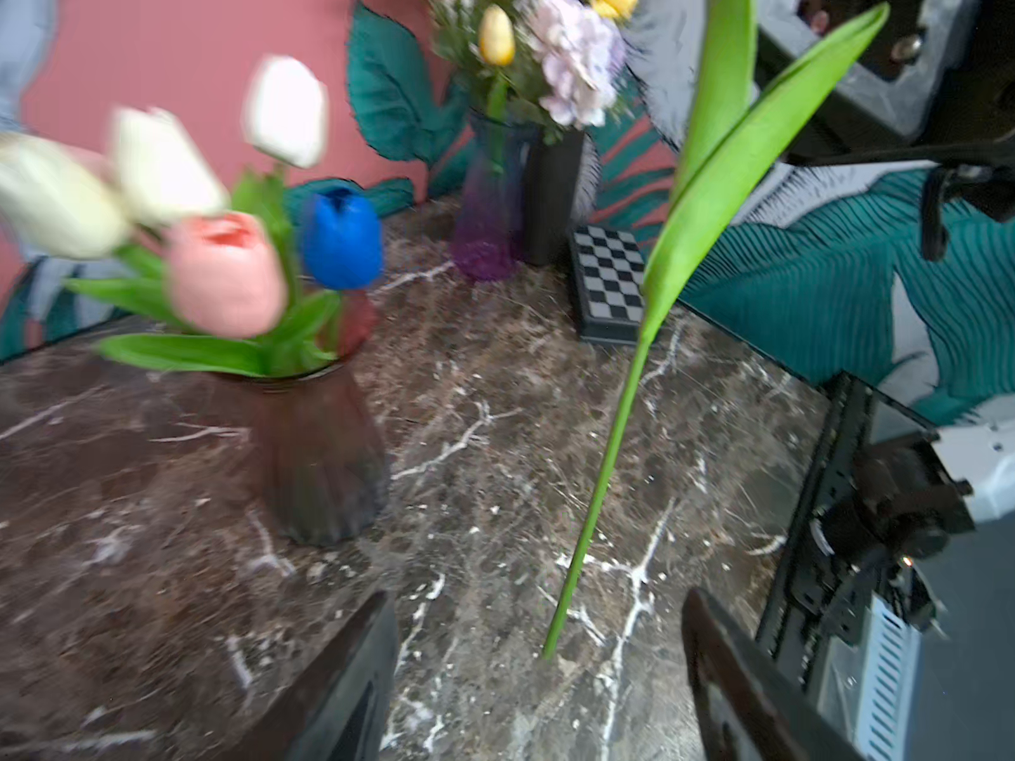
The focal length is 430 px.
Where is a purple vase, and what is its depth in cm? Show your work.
Position in the image: (485, 247)
Edge pixels: (480, 280), (505, 124)
Size in pixels = √((505 - 480)² + (280 - 124)²) = 158 px
Real size ≈ 20.8 cm
Distance from the camera = focal length · real size / size in pixels = 430 · 20.8 / 158 = 56.6 cm
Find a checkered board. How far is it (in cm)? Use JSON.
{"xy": [608, 262], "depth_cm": 68.5}
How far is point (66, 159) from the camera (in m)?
0.151
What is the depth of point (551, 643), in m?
0.312
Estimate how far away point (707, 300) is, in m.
0.771
